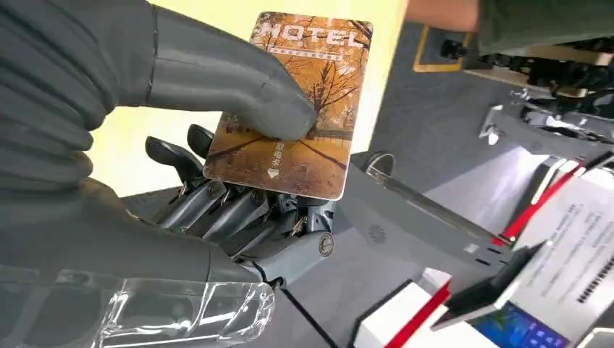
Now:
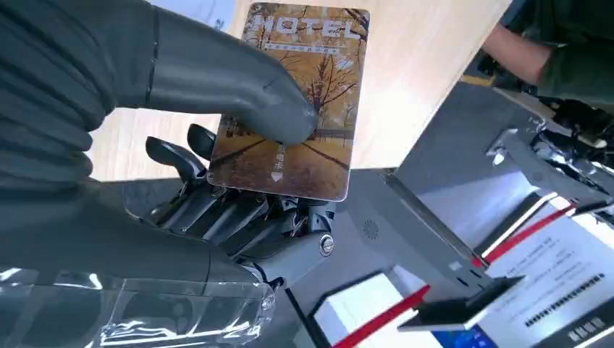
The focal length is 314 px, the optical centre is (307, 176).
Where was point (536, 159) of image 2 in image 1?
[530, 128]
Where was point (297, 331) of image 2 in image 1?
out of view
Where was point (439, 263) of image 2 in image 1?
[454, 250]
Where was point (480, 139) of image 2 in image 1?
[468, 123]
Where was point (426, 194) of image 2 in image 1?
[431, 190]
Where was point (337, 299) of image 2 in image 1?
[370, 320]
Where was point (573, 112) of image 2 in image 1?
[544, 70]
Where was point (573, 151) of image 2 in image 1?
[558, 108]
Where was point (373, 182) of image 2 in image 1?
[372, 187]
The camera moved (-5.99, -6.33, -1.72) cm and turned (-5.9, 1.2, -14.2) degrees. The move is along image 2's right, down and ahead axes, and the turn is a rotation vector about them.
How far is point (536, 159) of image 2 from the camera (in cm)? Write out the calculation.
Same point in image 1: (530, 128)
Lens distortion: small
Without the rotation = (530, 128) rotated by (5.9, -1.2, 14.2) degrees = (532, 151)
Disparity in y = 151 − 159 = -8 px, too small to triangulate
Estimated depth ≈ 287.4 cm
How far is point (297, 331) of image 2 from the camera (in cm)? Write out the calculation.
Same point in image 1: out of view, so can't triangulate
Estimated depth ≈ 374.9 cm
